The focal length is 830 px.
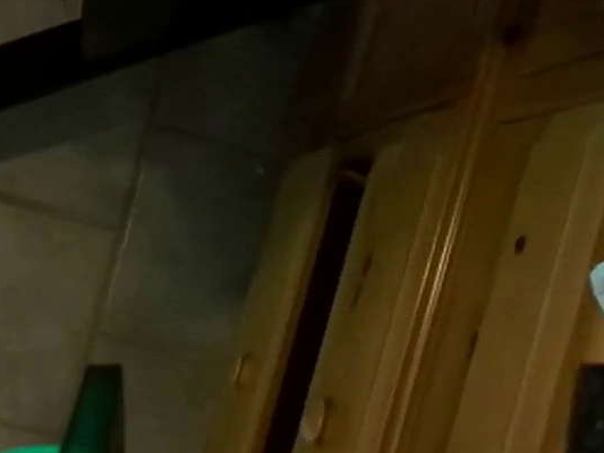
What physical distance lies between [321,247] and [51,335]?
1.505 feet

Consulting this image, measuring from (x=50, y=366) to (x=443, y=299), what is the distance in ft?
2.251

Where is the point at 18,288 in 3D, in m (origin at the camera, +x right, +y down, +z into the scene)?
(-0.393, 0.085, 1.112)

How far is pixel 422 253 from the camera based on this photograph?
0.676 meters

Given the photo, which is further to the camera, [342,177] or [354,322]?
[342,177]

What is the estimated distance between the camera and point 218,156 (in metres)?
1.187

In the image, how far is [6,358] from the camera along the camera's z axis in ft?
3.630

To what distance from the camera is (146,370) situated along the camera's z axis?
1162 mm

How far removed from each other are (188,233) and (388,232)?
0.494 meters

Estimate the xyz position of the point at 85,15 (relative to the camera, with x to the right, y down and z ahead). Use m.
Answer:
(-0.197, -0.192, 0.753)

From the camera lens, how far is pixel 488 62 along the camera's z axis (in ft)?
2.187

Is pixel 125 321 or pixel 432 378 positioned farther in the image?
pixel 125 321

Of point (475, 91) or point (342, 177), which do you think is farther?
point (342, 177)

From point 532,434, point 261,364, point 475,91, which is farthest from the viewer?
point 261,364

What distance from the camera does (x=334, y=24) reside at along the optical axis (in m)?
1.162

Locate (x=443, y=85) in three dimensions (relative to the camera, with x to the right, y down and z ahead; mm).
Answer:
(118, -119, 747)

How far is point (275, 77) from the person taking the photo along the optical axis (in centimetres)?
120.6

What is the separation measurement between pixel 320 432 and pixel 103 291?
50.5 cm

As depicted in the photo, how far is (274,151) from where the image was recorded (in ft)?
3.962

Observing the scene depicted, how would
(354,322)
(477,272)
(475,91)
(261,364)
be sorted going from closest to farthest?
(477,272) → (475,91) → (354,322) → (261,364)

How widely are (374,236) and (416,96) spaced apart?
138 mm

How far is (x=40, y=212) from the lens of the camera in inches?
44.09

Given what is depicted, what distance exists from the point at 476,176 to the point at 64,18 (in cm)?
71.4
